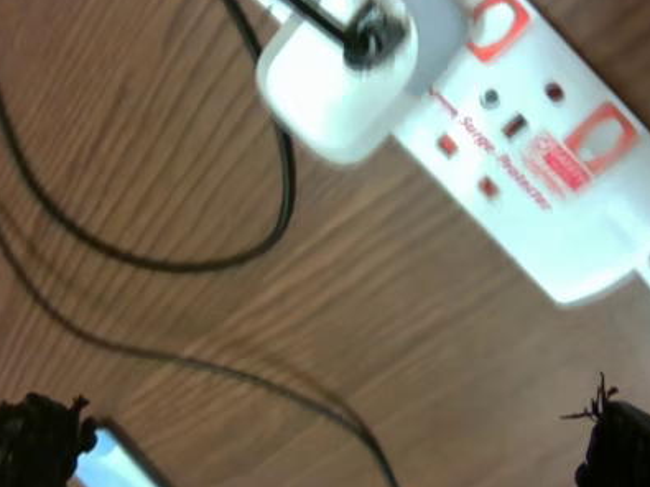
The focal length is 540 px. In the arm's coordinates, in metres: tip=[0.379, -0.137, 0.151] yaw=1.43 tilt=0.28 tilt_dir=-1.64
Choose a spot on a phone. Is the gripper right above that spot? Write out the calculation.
Phone: at (117, 474)
Spot straight below the gripper: (433, 182)
Offset right in the image ≈ -0.215 m
Offset up in the image ≈ -0.264 m
Image right, in the arm's axes = (cos(yaw), sin(yaw)) = (cos(1.43), sin(1.43)) = (0.140, 0.990)
Image up, in the arm's axes = (-sin(yaw), cos(yaw)) = (-0.990, 0.140)
Move = offset right · image right + offset up · image up = -0.215 · (0.140, 0.990) + (-0.264) · (-0.990, 0.140) = (0.231, -0.250) m
New position = tip + move = (0.379, -0.137) + (0.231, -0.250) = (0.610, -0.387) m
Distance to move = √(0.231² + (-0.250)²) = 0.340 m
Lined up (within 0.02 m)? 0.340 ≥ 0.02, so no
